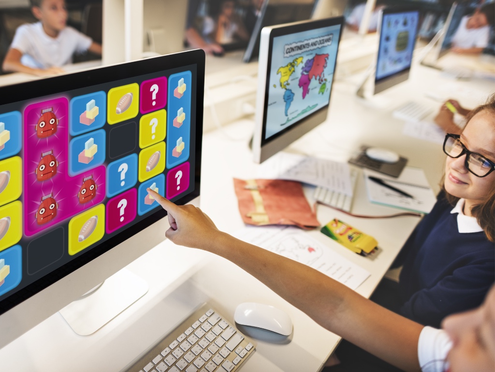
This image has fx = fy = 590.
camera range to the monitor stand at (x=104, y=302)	3.6 feet
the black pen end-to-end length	0.4 feet
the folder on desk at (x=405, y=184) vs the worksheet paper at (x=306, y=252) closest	the worksheet paper
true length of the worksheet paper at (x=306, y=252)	0.9 feet
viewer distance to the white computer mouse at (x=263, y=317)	3.6 feet
